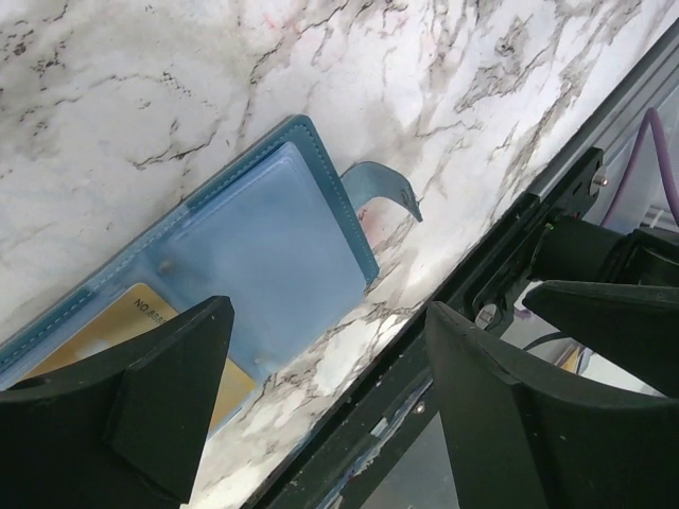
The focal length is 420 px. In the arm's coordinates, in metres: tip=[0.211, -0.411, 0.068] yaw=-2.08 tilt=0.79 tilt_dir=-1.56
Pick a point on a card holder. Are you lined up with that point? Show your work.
Card holder: at (270, 238)
Spot straight below the gripper: (265, 269)
Offset right in the image ≈ 0.003 m
Offset up in the image ≈ 0.014 m
Image right, in the arm's axes = (cos(yaw), sin(yaw)) = (cos(-2.08), sin(-2.08)) = (-0.487, -0.873)
Image up, in the arm's axes = (-sin(yaw), cos(yaw)) = (0.873, -0.487)
Move = offset right × image right + offset up × image up = 0.003 × (-0.487, -0.873) + 0.014 × (0.873, -0.487) = (0.011, -0.009) m
Target = tip + move = (0.211, -0.411) + (0.011, -0.009) = (0.222, -0.420) m
Distance to move = √(0.011² + (-0.009)²) = 0.014 m
Lined up (within 0.02 m)? 0.014 < 0.02, so yes
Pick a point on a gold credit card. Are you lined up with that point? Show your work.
Gold credit card: at (140, 310)
Spot straight below the gripper: (265, 269)
Offset right in the image ≈ -0.050 m
Offset up in the image ≈ 0.003 m
Image right, in the arm's axes = (cos(yaw), sin(yaw)) = (cos(-2.08), sin(-2.08)) = (-0.487, -0.873)
Image up, in the arm's axes = (-sin(yaw), cos(yaw)) = (0.873, -0.487)
Move = offset right × image right + offset up × image up = -0.050 × (-0.487, -0.873) + 0.003 × (0.873, -0.487) = (0.027, 0.042) m
Target = tip + move = (0.211, -0.411) + (0.027, 0.042) = (0.238, -0.369) m
Distance to move = √(0.027² + 0.042²) = 0.050 m
Lined up (within 0.02 m)? 0.050 ≥ 0.02, so no
